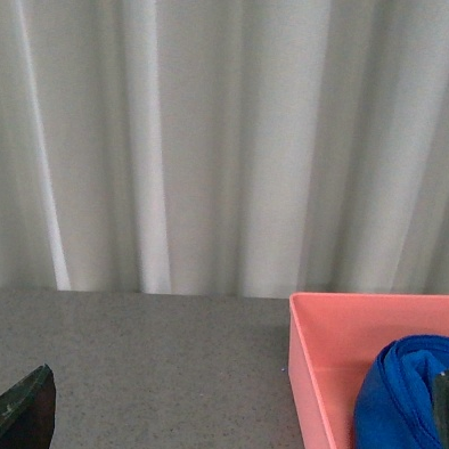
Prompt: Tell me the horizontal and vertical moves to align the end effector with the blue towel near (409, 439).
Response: right by 6.9 inches / down by 9.7 inches

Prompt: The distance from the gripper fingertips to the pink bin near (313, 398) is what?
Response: roughly 12.1 inches

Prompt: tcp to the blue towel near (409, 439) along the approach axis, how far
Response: roughly 7.6 inches

